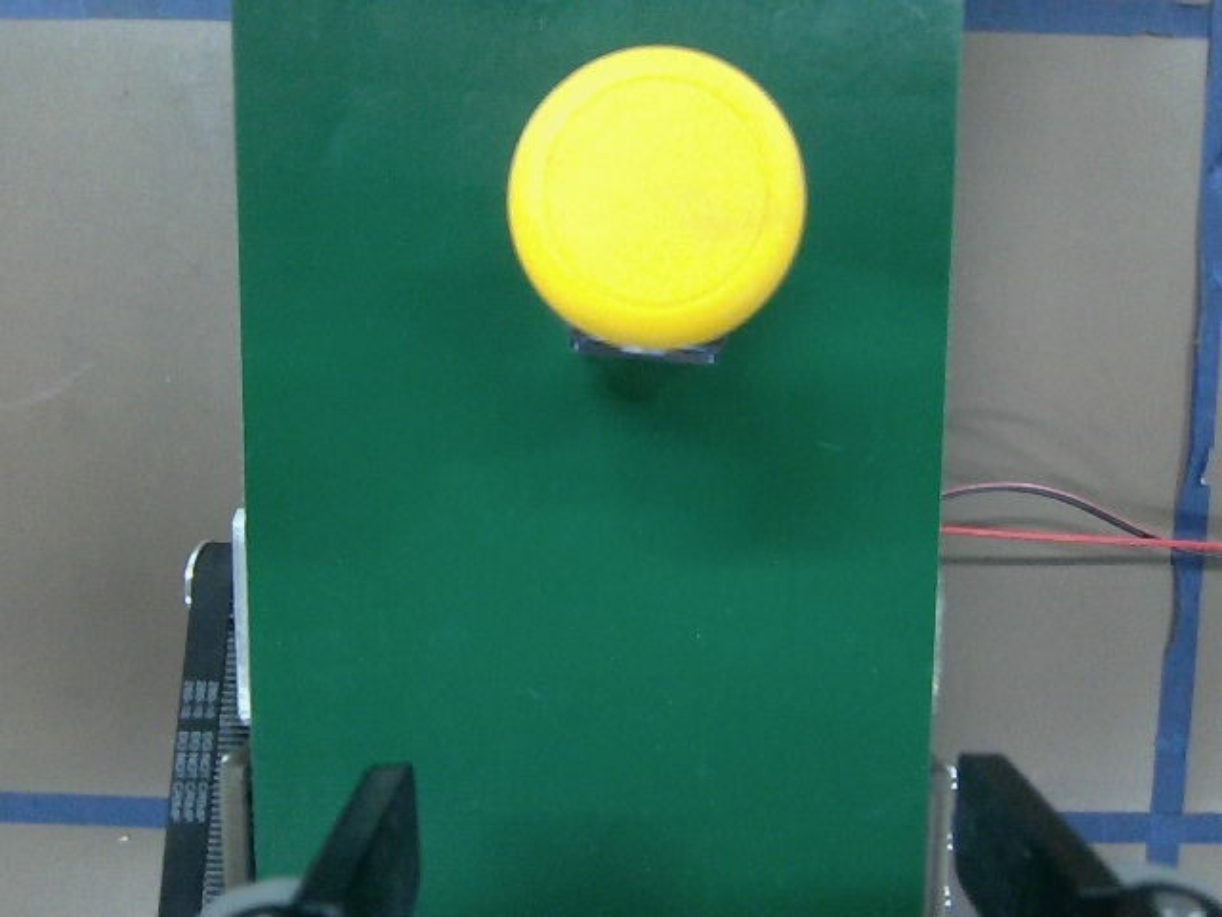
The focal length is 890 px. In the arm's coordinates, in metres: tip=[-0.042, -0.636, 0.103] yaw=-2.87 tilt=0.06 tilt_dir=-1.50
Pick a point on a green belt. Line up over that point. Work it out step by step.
Green belt: at (575, 633)
Spot straight below the gripper: (668, 718)
Gap right in the image ~ -0.020 m
Gap up in the image ~ 0.019 m
Image right, in the arm's axes = (cos(yaw), sin(yaw)) = (cos(-2.87), sin(-2.87)) = (-0.963, -0.268)
Image up, in the arm's axes = (-sin(yaw), cos(yaw)) = (0.268, -0.963)
Move = gap right * image right + gap up * image up = -0.020 * (-0.963, -0.268) + 0.019 * (0.268, -0.963) = (0.024, -0.013) m
Target = tip + move = (-0.042, -0.636) + (0.024, -0.013) = (-0.018, -0.649) m
Length of the move = sqrt(0.024**2 + (-0.013)**2) = 0.027 m
Already lined up (within 0.02 m)? 0.027 >= 0.02, so no
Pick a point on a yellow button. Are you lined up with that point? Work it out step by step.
Yellow button: at (657, 195)
Spot straight below the gripper: (668, 718)
Gap right in the image ~ -0.004 m
Gap up in the image ~ 0.098 m
Image right, in the arm's axes = (cos(yaw), sin(yaw)) = (cos(-2.87), sin(-2.87)) = (-0.963, -0.268)
Image up, in the arm's axes = (-sin(yaw), cos(yaw)) = (0.268, -0.963)
Move = gap right * image right + gap up * image up = -0.004 * (-0.963, -0.268) + 0.098 * (0.268, -0.963) = (0.030, -0.093) m
Target = tip + move = (-0.042, -0.636) + (0.030, -0.093) = (-0.012, -0.729) m
Length of the move = sqrt(0.030**2 + (-0.093)**2) = 0.098 m
Lined up (within 0.02 m)? 0.098 >= 0.02, so no
